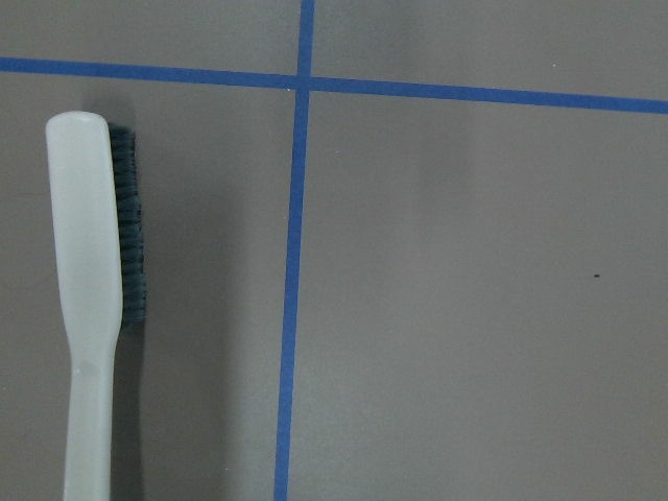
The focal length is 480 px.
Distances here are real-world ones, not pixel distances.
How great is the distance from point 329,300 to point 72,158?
194 millimetres

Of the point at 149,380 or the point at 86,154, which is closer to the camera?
the point at 86,154

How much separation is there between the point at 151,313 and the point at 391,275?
17.9cm

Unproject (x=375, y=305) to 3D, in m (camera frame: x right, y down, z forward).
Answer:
(0.030, 0.042, 0.360)

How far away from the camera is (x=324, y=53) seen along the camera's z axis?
0.355m

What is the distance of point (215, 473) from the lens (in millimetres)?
358

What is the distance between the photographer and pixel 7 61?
0.345 meters

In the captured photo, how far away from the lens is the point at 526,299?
36.5cm

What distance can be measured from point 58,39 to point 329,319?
0.926 ft

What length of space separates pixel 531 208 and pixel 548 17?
14.4 cm

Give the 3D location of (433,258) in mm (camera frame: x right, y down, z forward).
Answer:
(74, 7, 362)

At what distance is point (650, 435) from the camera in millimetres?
371

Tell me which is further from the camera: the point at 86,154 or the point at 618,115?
the point at 618,115

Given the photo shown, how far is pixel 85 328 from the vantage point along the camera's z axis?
0.298 m

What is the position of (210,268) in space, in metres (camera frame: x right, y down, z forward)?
(-0.092, 0.015, 0.355)

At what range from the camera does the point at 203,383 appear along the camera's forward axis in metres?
0.356

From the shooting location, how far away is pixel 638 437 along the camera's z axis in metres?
0.371

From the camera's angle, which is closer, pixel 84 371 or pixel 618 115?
pixel 84 371

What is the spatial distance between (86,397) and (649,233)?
1.348 feet

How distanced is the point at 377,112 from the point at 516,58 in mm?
112

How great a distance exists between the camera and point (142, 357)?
1.161 ft
